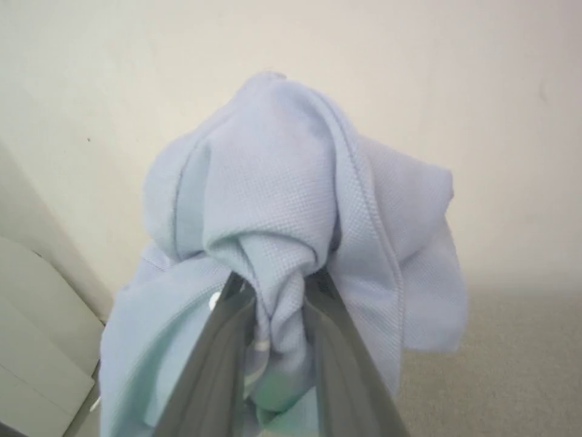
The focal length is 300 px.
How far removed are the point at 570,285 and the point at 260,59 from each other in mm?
591

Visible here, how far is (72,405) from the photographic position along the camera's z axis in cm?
71.0

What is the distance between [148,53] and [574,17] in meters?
0.499

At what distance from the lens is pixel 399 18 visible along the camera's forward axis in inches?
12.41

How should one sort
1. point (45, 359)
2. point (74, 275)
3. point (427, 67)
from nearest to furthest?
point (427, 67) → point (45, 359) → point (74, 275)

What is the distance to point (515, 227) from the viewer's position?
1.423 ft

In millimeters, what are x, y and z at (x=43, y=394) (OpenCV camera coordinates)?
(-545, 387, 634)

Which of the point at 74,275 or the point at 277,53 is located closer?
the point at 277,53

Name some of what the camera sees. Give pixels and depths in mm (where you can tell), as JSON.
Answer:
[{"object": "shirt", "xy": [279, 182]}, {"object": "pale wall", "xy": [510, 91], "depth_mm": 331}]

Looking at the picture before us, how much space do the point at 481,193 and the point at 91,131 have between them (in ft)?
2.082

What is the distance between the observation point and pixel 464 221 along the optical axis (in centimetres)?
44.8

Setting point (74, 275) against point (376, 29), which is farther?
point (74, 275)

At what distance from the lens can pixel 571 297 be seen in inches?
19.13

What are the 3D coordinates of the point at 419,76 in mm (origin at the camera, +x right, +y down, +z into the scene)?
(151, -167, 345)

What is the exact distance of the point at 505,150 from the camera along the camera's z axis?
0.373 m

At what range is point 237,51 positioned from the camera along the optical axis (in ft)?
1.231

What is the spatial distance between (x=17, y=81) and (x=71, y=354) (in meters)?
0.616

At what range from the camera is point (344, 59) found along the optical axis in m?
0.353
